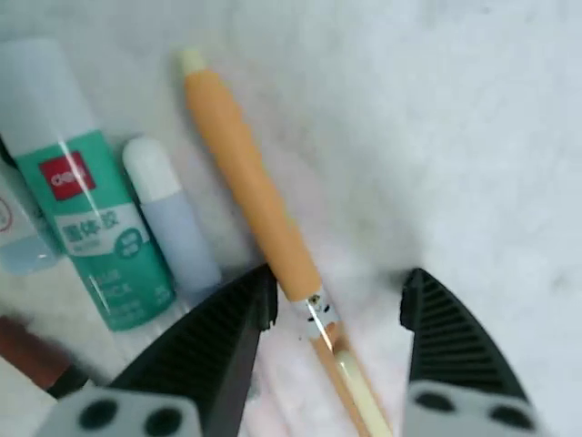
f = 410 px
What distance is pixel (75, 300) from the camera at, in m? No need to be exact.

Somewhere near 0.13 m.

How far from the camera would you say the orange pen at (245, 182) is, in m? No need to be exact.

Estimated at 0.11 m.

Could you estimate how much farther the pale pen at (173, 213) is from the camera than pixel (226, 421), in m? No need to be exact.

About 0.02 m.

Which one is closer to the lens, the glue stick at (90, 219) or pixel (439, 417), in this image?

Pixel (439, 417) is closer to the camera.

